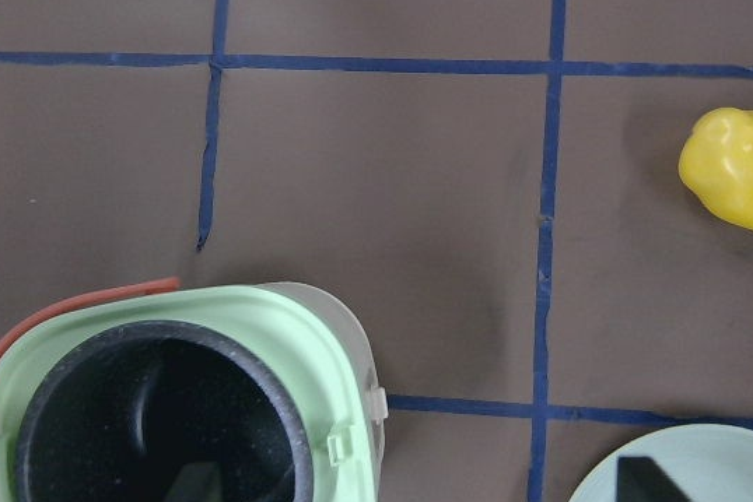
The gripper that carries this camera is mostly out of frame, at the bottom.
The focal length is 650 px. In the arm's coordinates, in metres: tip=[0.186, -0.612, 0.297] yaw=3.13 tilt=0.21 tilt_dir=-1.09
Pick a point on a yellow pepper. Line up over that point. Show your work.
Yellow pepper: pixel (743, 158)
Going straight down, the gripper lands at: (427, 358)
Offset right in the picture ≈ 0.196 m
Offset up in the picture ≈ 0.125 m
Picture right, in the arm's axes = (cos(yaw), sin(yaw)) = (cos(3.13), sin(3.13)) = (-1.000, 0.012)
Picture up, in the arm's axes = (-sin(yaw), cos(yaw)) = (-0.012, -1.000)
Move = offset right · picture right + offset up · picture up = 0.196 · (-1.000, 0.012) + 0.125 · (-0.012, -1.000) = (-0.198, -0.123) m
New position = tip + move = (0.186, -0.612) + (-0.198, -0.123) = (-0.012, -0.735) m
Length of the move = √((-0.198)² + (-0.123)²) = 0.233 m
Lined up already (within 0.02 m)? 0.233 ≥ 0.02, so no
